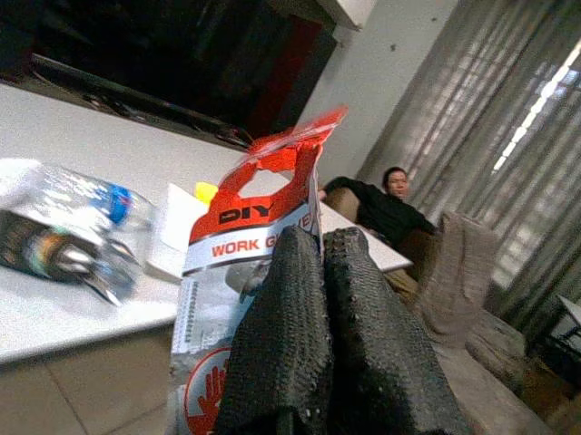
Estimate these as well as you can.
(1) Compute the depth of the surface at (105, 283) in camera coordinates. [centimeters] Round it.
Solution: 32
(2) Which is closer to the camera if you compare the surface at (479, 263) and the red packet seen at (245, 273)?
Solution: red packet seen at (245, 273)
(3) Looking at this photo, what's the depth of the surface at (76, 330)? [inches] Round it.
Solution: 11
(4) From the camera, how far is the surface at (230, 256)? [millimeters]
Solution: 130
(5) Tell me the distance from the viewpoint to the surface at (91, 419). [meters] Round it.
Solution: 0.88
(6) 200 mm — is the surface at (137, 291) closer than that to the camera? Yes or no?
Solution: No
